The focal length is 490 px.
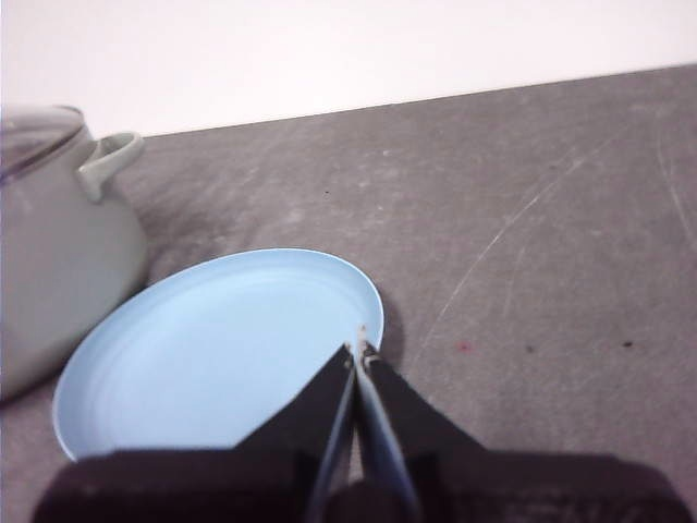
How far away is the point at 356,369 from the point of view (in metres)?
0.11

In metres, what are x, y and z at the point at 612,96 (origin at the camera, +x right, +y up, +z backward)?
(0.311, 0.200, -0.602)

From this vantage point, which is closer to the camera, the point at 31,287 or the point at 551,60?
the point at 31,287

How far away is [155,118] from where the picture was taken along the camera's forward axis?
0.81 meters

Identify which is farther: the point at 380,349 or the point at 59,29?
the point at 59,29

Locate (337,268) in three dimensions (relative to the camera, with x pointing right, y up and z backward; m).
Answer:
(-0.015, -0.006, -0.357)

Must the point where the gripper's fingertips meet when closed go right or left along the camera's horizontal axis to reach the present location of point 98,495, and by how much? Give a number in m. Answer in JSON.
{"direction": "left", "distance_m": 0.027}

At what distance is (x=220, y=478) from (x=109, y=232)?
0.34 metres

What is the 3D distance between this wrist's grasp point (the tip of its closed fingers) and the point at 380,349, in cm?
17.6

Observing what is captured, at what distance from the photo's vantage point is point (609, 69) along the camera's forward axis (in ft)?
2.21

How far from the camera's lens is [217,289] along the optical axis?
37.7 centimetres

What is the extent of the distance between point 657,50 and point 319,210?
0.52 meters

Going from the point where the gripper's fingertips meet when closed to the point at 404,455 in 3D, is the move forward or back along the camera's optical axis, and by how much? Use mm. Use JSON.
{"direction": "back", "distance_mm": 57}

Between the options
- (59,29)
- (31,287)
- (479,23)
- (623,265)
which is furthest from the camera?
(59,29)

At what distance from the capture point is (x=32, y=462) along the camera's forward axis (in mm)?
279

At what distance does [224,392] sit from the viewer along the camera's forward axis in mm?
290

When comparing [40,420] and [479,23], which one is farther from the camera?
[479,23]

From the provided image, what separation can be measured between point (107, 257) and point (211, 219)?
172mm

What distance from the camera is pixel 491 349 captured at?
0.29 meters

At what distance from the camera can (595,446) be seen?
0.23m

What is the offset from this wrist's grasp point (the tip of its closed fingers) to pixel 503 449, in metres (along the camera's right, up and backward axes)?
(0.070, -0.065, -0.103)

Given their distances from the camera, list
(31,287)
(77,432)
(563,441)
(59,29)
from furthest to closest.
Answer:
(59,29)
(31,287)
(77,432)
(563,441)

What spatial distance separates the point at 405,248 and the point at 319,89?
443 mm

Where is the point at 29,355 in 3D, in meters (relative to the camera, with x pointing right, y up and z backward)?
(-0.201, -0.059, -0.303)

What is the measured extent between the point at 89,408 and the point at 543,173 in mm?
412

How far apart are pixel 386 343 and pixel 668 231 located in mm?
223

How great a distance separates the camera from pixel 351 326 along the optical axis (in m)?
0.32
